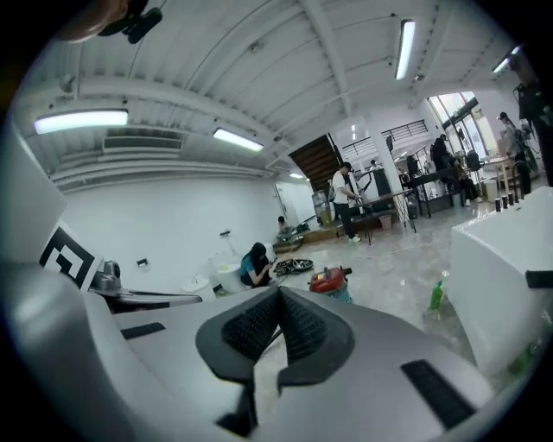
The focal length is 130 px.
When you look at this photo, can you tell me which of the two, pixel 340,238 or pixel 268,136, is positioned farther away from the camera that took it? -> Pixel 340,238.
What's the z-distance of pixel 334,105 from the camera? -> 214 cm.
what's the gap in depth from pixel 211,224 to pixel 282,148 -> 83 cm.
